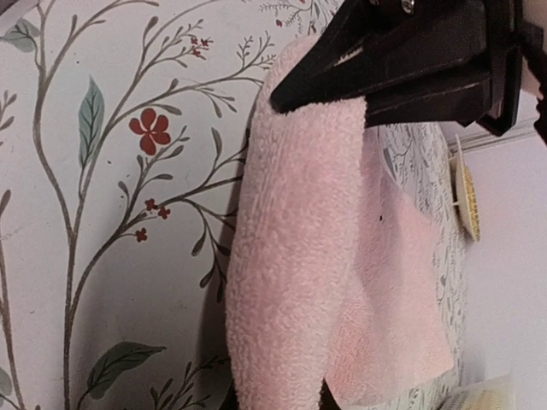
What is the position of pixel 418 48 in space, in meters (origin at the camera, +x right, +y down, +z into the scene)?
(0.044, -0.047, 0.073)

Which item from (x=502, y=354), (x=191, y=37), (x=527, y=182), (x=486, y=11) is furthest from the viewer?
(x=527, y=182)

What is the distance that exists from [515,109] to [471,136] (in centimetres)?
65.8

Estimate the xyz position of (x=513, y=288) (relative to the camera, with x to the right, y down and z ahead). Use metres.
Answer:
(0.478, 0.171, 0.432)

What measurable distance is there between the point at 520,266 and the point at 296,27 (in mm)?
606

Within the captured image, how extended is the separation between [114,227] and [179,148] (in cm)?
3.7

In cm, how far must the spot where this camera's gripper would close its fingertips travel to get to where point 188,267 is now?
4.3

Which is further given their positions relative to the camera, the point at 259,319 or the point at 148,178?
the point at 148,178

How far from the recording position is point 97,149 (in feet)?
0.253

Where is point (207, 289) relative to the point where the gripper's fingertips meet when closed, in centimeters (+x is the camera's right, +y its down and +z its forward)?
(-2.5, -2.2, 0.4)

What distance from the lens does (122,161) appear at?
8.3 cm

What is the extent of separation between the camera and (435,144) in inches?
17.82

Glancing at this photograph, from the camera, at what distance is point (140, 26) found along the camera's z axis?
92mm

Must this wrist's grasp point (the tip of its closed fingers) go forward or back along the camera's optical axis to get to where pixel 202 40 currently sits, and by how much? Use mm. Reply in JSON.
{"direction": "forward", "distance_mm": 21}

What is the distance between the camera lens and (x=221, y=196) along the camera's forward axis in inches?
4.31

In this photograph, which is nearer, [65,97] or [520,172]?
[65,97]

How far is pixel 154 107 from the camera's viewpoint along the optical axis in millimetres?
94

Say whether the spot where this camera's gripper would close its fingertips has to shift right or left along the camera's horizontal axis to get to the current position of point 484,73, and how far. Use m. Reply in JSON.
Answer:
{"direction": "right", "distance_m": 0.074}

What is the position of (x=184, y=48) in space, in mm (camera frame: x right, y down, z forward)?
(-38, -65, 107)

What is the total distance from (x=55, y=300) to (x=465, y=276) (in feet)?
2.116

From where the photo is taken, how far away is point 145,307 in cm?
8.0

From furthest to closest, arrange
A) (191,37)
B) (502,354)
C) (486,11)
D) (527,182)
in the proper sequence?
(527,182) → (502,354) → (191,37) → (486,11)

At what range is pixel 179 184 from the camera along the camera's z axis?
9.7 cm

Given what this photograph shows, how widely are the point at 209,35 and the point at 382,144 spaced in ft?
0.586

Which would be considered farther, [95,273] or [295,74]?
[295,74]

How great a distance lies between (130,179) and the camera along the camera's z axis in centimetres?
8.4

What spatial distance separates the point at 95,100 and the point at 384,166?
0.216 meters
